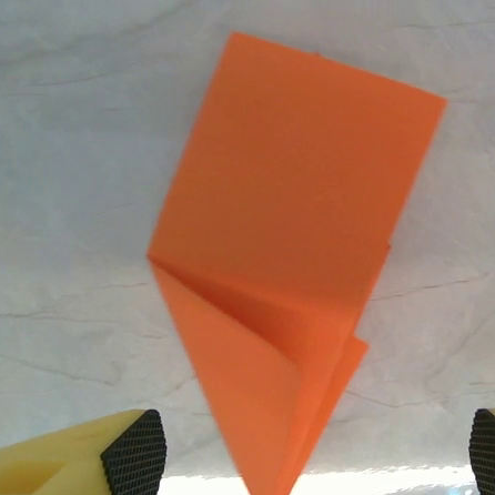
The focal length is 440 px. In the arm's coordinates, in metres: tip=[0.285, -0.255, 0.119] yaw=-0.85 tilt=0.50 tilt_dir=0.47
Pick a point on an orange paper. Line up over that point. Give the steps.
Orange paper: pixel (307, 143)
Going straight down, the gripper lands at: (289, 370)
Gap right in the image ~ 0.011 m
Gap up in the image ~ 0.089 m
Image right, in the arm's axes = (cos(yaw), sin(yaw)) = (cos(-0.85), sin(-0.85)) = (0.660, -0.751)
Image up, in the arm's axes = (-sin(yaw), cos(yaw)) = (0.751, 0.660)
Move = gap right * image right + gap up * image up = 0.011 * (0.660, -0.751) + 0.089 * (0.751, 0.660) = (0.074, 0.050) m
Goal = tip + move = (0.285, -0.255) + (0.074, 0.050) = (0.359, -0.205) m
Distance to move = sqrt(0.074**2 + 0.050**2) = 0.089 m
Lined up already (within 0.02 m)? 0.089 >= 0.02, so no
